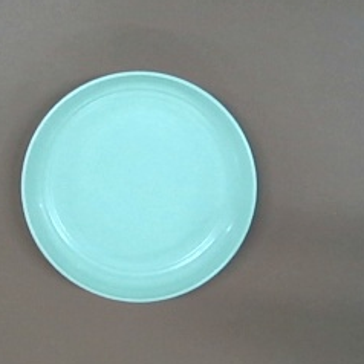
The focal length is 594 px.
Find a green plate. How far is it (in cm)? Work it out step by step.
Pixel: (140, 185)
Opposite edges: (20, 187), (257, 187)
Span in the image = 257 - 20 = 237 px
Real span ≈ 19.9 cm
Depth = focal length · real span / span in the image = 594 · 19.9 / 237 = 49.9 cm
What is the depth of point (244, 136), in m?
0.486
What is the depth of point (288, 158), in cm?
51.4
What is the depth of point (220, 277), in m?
0.539
